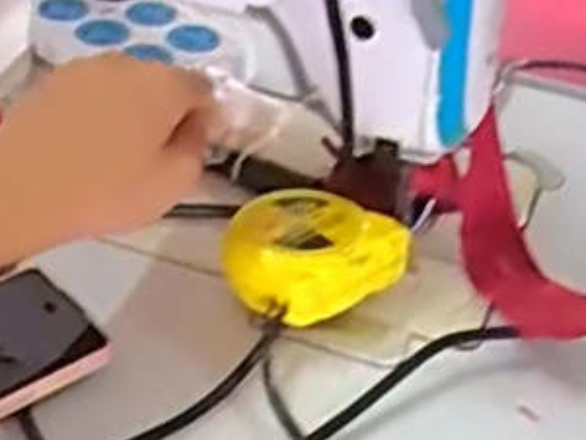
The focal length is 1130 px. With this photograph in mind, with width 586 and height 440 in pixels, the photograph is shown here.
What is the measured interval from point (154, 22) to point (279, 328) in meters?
0.287

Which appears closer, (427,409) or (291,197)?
(427,409)

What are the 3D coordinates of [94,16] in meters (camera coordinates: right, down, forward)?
(-0.129, -0.132, 0.753)

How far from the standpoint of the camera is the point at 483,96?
0.567 meters

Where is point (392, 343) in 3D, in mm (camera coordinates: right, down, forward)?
(49, 62, 561)

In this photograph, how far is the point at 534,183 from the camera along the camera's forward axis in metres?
0.670

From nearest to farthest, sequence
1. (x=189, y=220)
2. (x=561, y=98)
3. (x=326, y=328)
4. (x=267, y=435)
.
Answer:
1. (x=267, y=435)
2. (x=326, y=328)
3. (x=189, y=220)
4. (x=561, y=98)

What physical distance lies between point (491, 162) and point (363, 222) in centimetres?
9.3

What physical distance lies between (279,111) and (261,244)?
179mm

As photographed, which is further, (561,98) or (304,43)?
(561,98)

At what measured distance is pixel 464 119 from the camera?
0.560 meters

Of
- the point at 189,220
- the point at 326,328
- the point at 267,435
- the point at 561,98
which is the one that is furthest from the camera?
the point at 561,98

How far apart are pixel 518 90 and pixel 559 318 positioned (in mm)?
232

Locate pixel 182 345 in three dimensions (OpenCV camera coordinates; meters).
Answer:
(-0.055, 0.063, 0.565)

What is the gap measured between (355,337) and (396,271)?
4.2cm

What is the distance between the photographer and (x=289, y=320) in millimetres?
539

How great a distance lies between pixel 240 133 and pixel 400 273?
0.158 metres

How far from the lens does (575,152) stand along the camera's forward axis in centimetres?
70.7

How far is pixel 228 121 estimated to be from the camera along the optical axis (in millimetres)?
685

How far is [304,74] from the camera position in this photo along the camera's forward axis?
1.838 feet

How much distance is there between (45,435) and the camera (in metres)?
0.507

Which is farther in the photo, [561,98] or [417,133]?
[561,98]

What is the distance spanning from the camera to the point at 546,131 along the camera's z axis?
2.365 feet
